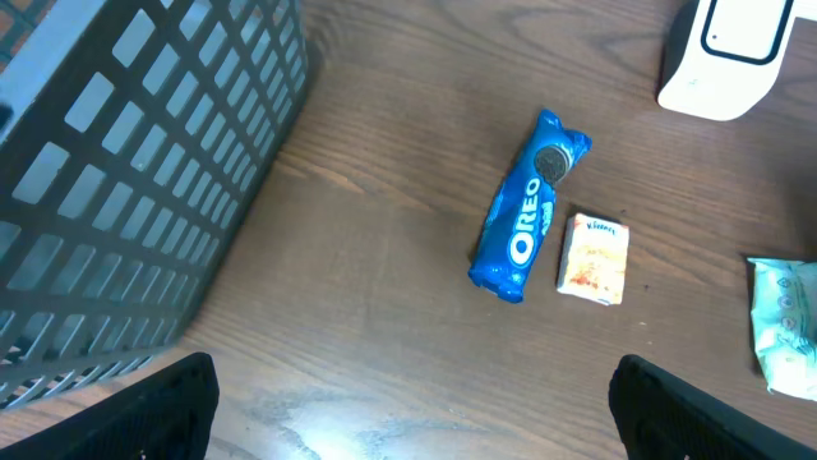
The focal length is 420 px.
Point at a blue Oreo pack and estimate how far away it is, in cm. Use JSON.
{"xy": [520, 216], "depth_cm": 38.6}
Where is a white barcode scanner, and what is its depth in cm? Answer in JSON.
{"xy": [728, 42], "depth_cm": 39.2}
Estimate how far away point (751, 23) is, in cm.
39.0
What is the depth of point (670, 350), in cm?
38.2
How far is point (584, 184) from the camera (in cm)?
42.7
